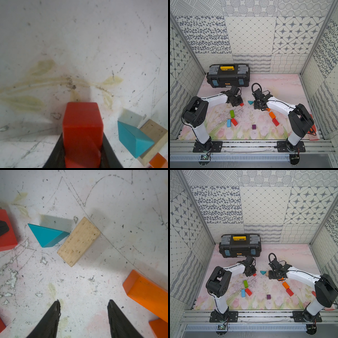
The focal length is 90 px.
[INFO] shift to point the jaws at the red brick near 83,128: right 0.0 centimetres, up 3.1 centimetres
[INFO] the red brick near 83,128 depth: 6.7 centimetres
